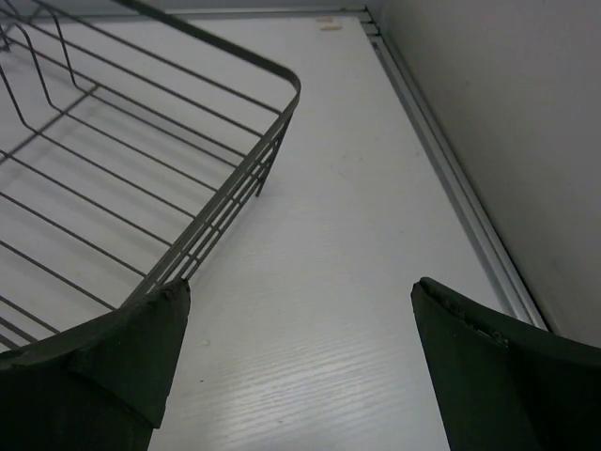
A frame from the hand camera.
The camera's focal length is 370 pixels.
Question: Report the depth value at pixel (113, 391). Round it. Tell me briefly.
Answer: 9 centimetres, roughly.

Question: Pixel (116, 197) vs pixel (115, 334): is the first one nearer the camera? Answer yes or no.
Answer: No.

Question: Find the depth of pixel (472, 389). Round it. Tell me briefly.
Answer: Around 10 centimetres.

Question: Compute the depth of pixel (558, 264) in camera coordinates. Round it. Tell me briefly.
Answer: Close to 35 centimetres.

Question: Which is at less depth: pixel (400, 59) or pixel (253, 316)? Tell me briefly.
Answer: Pixel (253, 316) is the nearer one.

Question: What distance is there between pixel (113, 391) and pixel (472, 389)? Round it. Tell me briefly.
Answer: Around 9 centimetres, point to point.

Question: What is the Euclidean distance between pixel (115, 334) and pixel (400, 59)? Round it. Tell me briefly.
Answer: About 52 centimetres apart.

